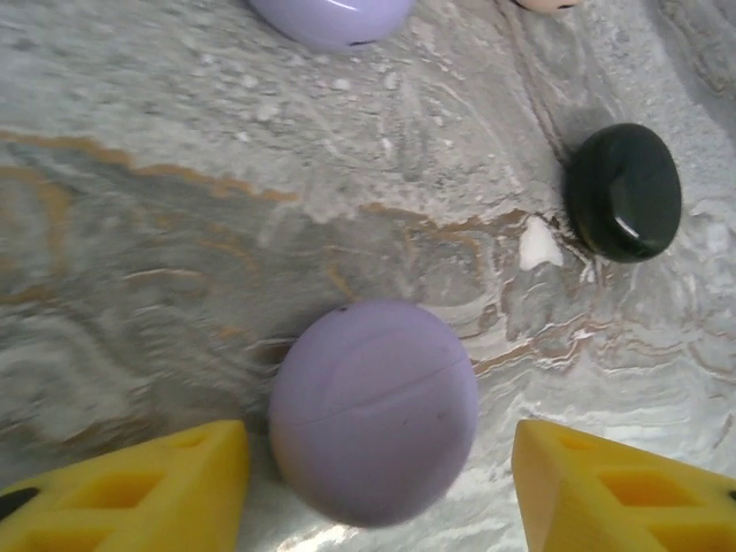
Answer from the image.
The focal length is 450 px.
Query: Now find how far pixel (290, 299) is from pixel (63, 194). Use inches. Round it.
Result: 2 inches
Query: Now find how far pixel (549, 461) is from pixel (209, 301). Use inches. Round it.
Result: 3 inches
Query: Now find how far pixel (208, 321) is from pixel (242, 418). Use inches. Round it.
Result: 1 inch
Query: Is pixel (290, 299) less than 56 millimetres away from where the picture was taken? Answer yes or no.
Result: no
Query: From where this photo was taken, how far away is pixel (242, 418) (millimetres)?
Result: 97 millimetres
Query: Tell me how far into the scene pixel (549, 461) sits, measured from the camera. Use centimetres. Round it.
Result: 8 centimetres
